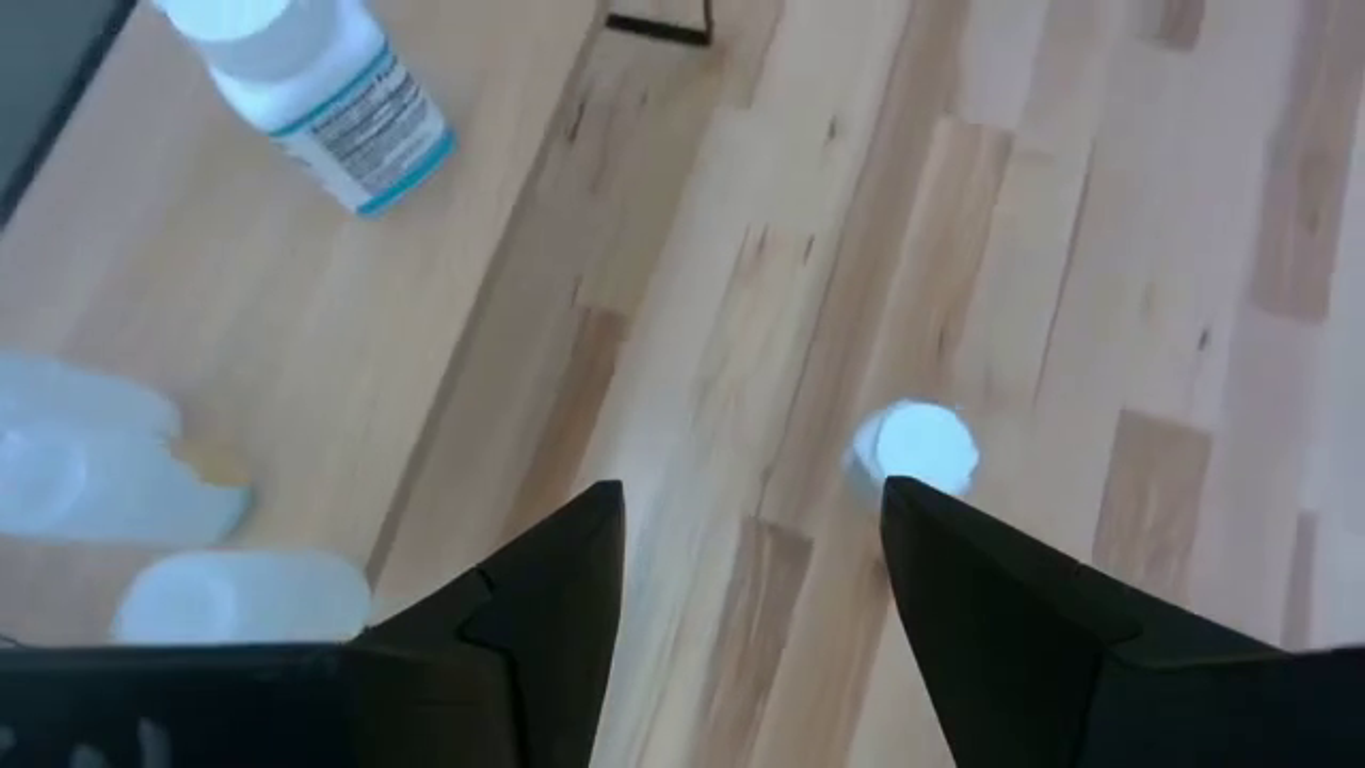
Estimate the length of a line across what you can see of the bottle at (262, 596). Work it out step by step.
True size ≈ 6.6 cm
Edges: (124, 599), (369, 595)
Apparent size = √((369 - 124)² + (599 - 595)²) = 245 px
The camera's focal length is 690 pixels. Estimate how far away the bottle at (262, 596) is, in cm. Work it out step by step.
Depth = focal length · true size / apparent size = 690 · 6.6 / 245 = 18.6 cm
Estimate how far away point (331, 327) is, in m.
0.246
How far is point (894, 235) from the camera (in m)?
0.397
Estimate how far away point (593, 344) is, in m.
0.397
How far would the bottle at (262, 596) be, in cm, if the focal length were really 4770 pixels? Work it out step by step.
Depth = focal length · true size / apparent size = 4770 · 6.6 / 245 = 128.5 cm
